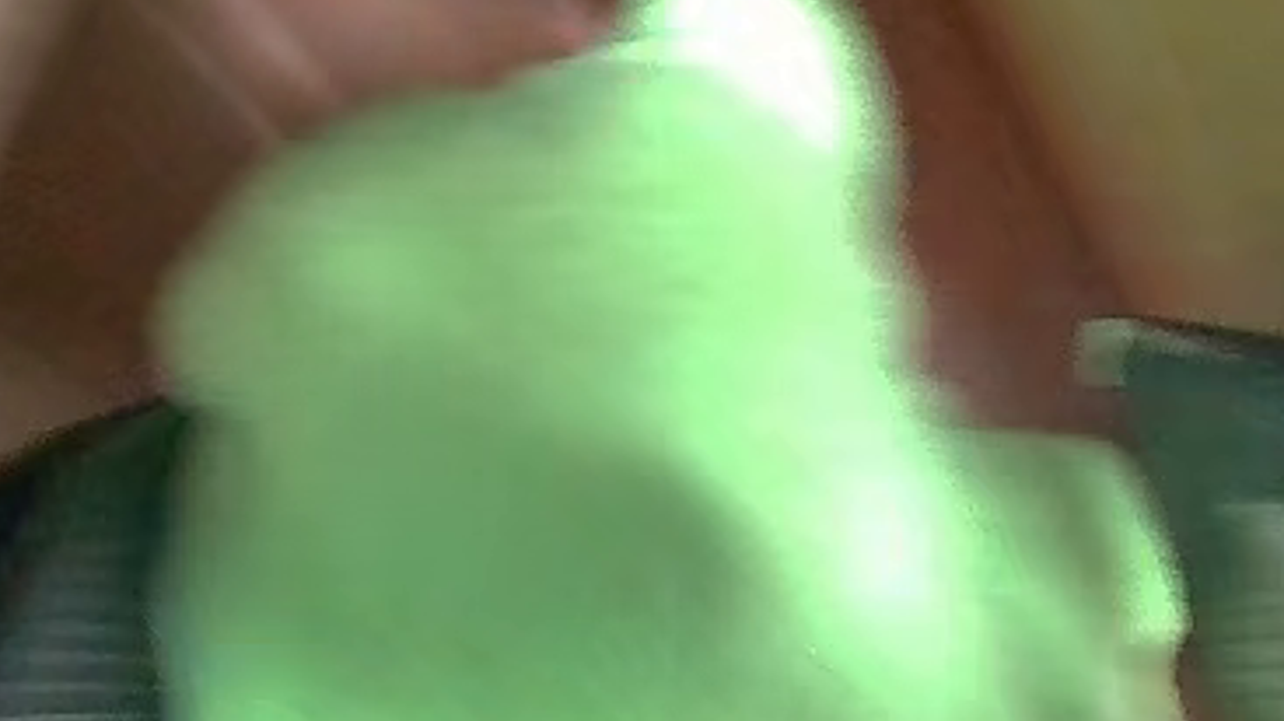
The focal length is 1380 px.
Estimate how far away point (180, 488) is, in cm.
9.5
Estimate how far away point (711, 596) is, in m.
0.083
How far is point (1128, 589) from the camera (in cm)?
9.8
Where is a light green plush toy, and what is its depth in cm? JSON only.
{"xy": [554, 628], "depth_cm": 8.2}
